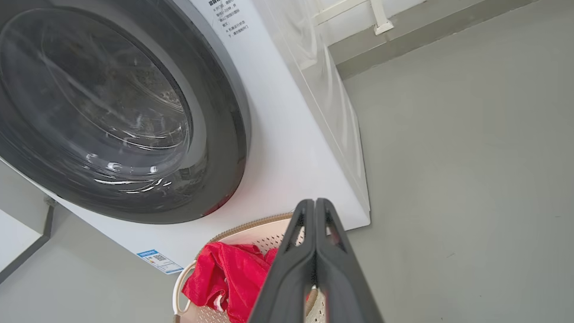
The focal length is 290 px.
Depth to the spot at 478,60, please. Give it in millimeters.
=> 808 millimetres
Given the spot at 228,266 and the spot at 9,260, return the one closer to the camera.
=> The spot at 228,266
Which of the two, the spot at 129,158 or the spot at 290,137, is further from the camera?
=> The spot at 129,158
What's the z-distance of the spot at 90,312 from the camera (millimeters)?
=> 914 millimetres
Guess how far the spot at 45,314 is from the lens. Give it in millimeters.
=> 1059 millimetres
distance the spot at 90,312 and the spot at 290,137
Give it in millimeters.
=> 917 millimetres
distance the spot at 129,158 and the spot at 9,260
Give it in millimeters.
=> 1621 millimetres
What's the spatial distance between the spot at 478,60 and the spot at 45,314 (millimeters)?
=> 1672 millimetres
